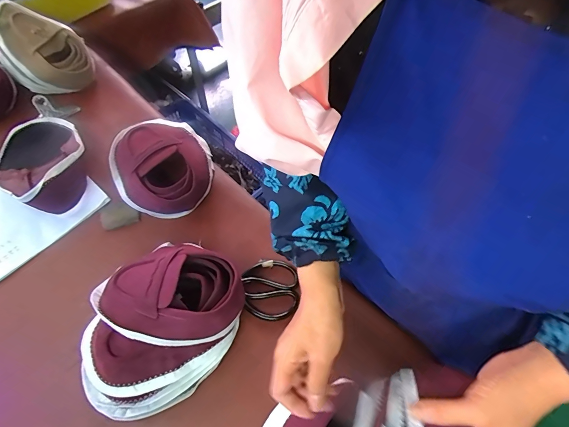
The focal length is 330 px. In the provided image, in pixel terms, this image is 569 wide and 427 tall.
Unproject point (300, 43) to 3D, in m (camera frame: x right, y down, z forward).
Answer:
(0.009, -0.092, 0.177)

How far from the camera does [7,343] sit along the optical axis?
54.6cm

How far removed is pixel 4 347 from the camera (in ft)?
1.780

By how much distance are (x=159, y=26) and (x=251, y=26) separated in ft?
3.843

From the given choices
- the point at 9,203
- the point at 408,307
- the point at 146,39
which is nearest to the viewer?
the point at 408,307

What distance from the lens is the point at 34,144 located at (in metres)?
0.741

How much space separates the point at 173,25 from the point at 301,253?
3.850 ft

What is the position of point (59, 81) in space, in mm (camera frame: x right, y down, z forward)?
(-535, -314, 782)

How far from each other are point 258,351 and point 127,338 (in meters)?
0.192

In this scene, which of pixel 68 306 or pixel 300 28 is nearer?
pixel 300 28

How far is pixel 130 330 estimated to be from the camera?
17.93 inches

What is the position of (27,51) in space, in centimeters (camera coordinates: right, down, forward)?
(-58.3, -36.9, 74.6)

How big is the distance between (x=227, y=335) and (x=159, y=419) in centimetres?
15.1

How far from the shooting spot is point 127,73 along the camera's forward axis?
1.035m

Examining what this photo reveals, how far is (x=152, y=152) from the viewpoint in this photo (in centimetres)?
59.3

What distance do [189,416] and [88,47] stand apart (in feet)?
2.961

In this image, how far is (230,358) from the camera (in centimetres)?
51.2

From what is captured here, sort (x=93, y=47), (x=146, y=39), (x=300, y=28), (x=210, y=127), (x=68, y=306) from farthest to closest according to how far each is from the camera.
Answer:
(x=210, y=127) → (x=146, y=39) → (x=93, y=47) → (x=68, y=306) → (x=300, y=28)

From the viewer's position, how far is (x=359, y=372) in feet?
1.458

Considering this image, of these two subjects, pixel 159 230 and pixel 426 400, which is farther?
pixel 159 230

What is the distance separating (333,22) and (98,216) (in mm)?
615

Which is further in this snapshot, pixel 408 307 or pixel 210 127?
pixel 210 127

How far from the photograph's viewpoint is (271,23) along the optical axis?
0.666ft
